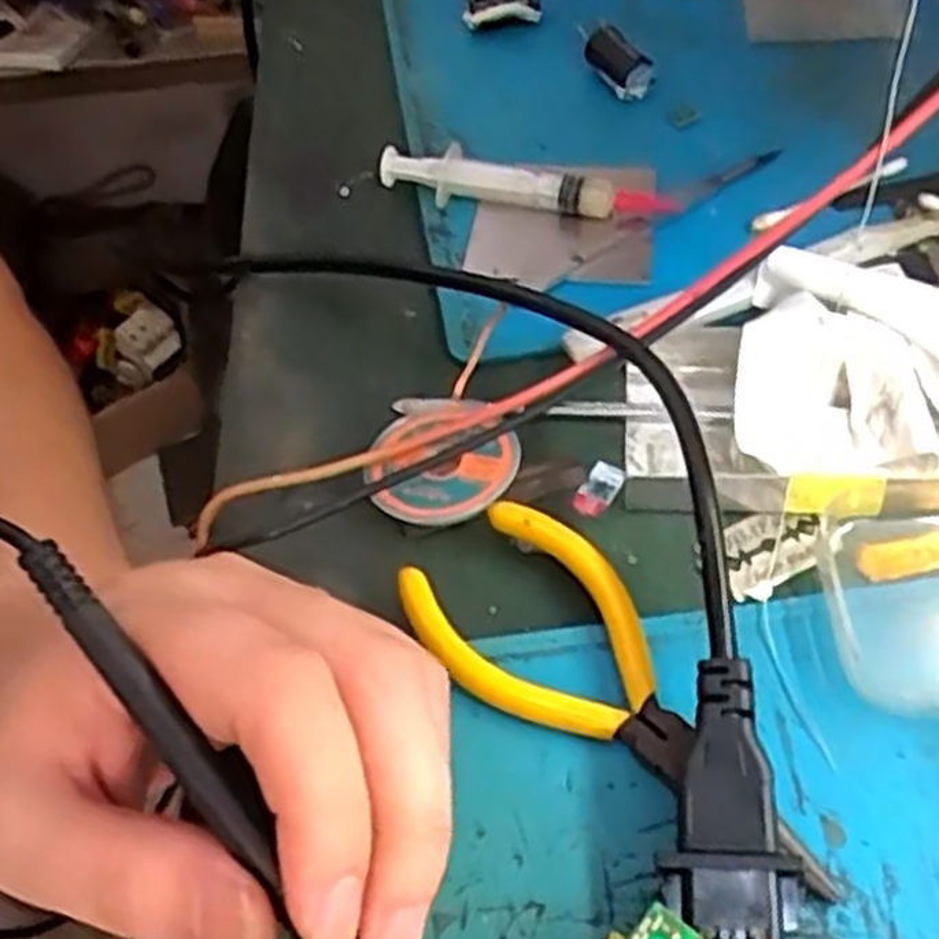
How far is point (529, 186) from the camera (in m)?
0.40
